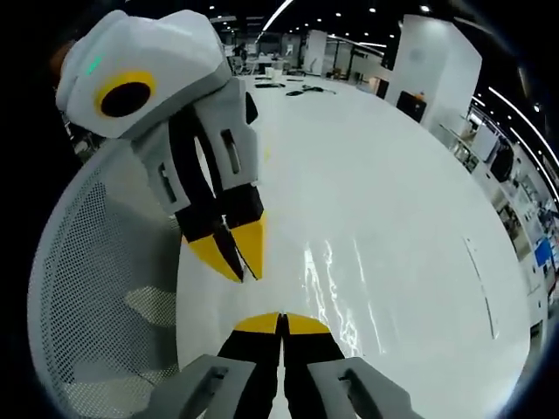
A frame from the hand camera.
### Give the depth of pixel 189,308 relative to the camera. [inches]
From the lens, pixel 189,308 is about 6.9 in away.

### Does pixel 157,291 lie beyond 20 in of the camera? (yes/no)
no

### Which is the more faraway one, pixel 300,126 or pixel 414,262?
Looking at pixel 300,126 and pixel 414,262, the one further back is pixel 300,126.

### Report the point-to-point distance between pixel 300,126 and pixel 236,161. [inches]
The distance separating pixel 300,126 and pixel 236,161 is roughly 17.4 in.

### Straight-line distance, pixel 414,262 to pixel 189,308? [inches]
A string stretched from pixel 414,262 to pixel 189,308 would measure 12.8 in.

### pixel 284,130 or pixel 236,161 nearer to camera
Of pixel 284,130 and pixel 236,161, the shallower in depth is pixel 236,161.

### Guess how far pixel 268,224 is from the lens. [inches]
From the look of it, pixel 268,224 is 10.0 in from the camera.

